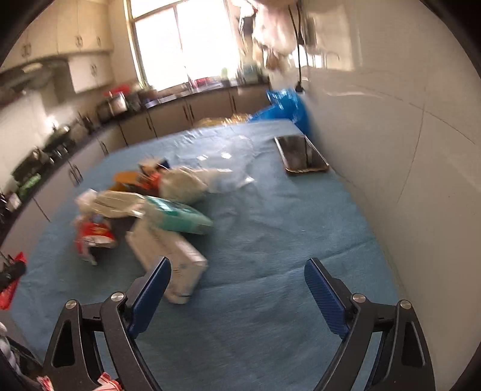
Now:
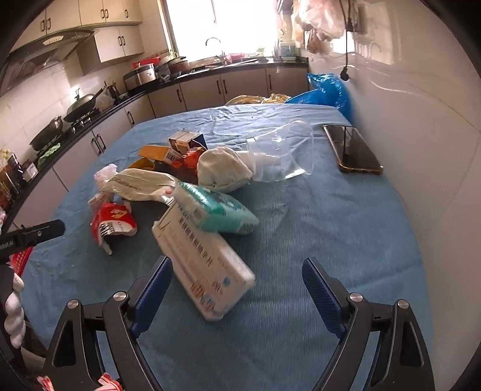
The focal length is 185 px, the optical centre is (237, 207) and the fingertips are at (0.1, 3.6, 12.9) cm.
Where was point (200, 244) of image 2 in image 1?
[164, 243]
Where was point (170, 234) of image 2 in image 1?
[142, 241]
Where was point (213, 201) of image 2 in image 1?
[171, 207]
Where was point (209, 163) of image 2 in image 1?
[169, 181]
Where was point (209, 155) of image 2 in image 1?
[170, 174]
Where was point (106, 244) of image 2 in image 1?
[91, 255]
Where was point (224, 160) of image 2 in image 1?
[181, 177]
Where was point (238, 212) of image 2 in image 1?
[193, 216]
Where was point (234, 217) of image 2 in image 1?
[189, 219]
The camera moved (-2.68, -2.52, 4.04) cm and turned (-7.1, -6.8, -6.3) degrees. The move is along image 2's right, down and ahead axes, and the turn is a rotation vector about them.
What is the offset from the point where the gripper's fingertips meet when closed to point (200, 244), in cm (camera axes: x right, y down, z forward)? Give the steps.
Same point in image 1: (164, 243)
Lens distortion: small
Without the rotation = (164, 243) rotated by (7.1, 6.8, 6.3) degrees = (187, 212)
Disparity in y = 212 - 244 = -32 px
Pixels from centre = 212 - 207 = 5 px
Depth = (focal length · move down - pixels from centre · move ahead) / disparity = (185 · (-2.52) - 5 · 4.04) / (-32) = (-466.2 - 20.2) / (-32) = -486.4 / (-32) = 15.2 cm
Right of the camera = (x - centre x) · depth / focal length = (200 - 237) · 15.2 / 185 = -3.0 cm
Down from the camera = (y - centre y) · depth / focal length = (244 - 207) · 15.2 / 185 = 3.0 cm
From the fingertips = (right, down, depth) - fingertips = (-3.0, 3.0, 15.2) - (0.1, 3.6, 12.9) = (-3.1, -0.6, 2.3) cm
Between the fingers? no
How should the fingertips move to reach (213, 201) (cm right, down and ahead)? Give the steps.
Same point in image 1: (171, 207)
Lens distortion: small
Without the rotation = (171, 207) rotated by (7.1, 6.8, 6.3) degrees = (196, 178)
Disparity in y = 178 - 201 = -23 px
Pixels from centre = 178 - 207 = -29 px
Depth = (focal length · move down - pixels from centre · move ahead) / disparity = (185 · (-2.52) - (-29) · 4.04) / (-23) = (-466.2 - (-117.16)) / (-23) = -349.04 / (-23) = 15.2 cm
Right of the camera = (x - centre x) · depth / focal length = (213 - 237) · 15.2 / 185 = -2.0 cm
Down from the camera = (y - centre y) · depth / focal length = (201 - 207) · 15.2 / 185 = -0.5 cm
From the fingertips = (right, down, depth) - fingertips = (-2.0, -0.5, 15.2) - (0.1, 3.6, 12.9) = (-2.1, -4.1, 2.3) cm
Between the fingers? no
